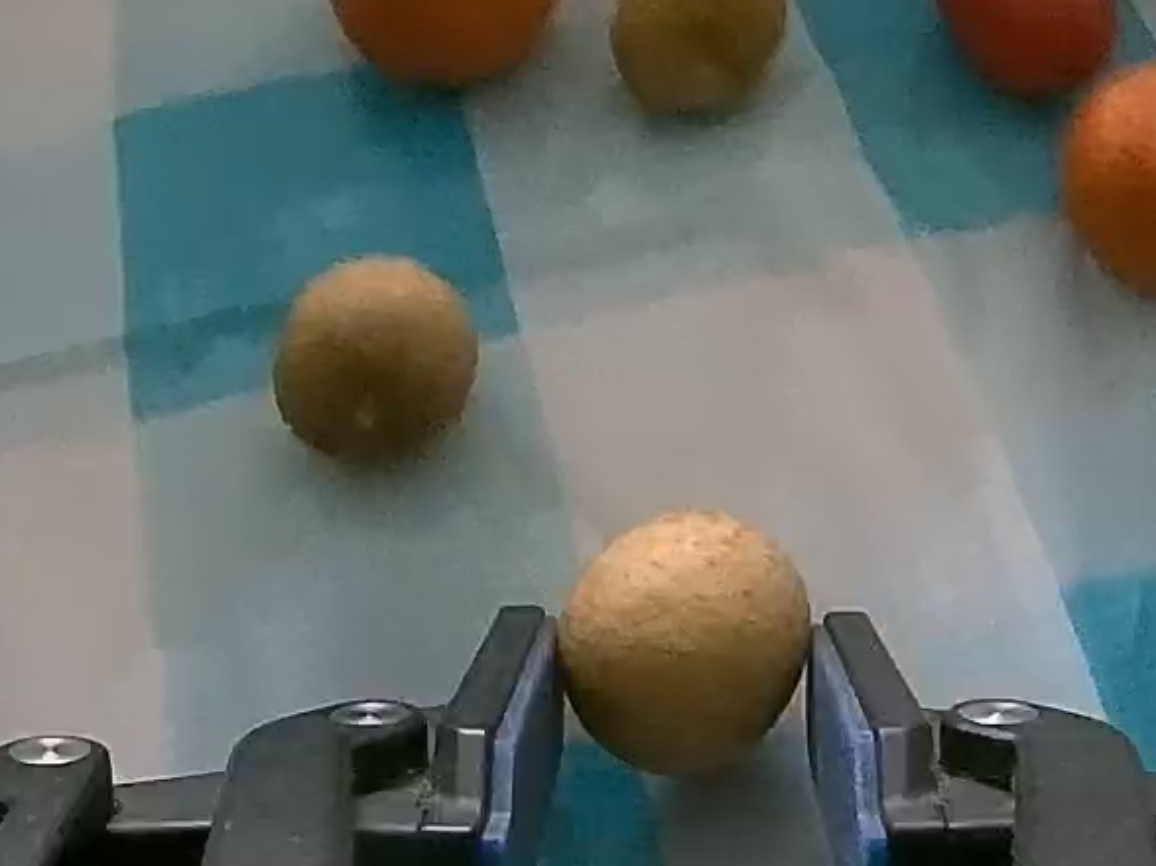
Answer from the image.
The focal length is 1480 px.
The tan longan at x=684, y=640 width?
Probably around 2.4 cm.
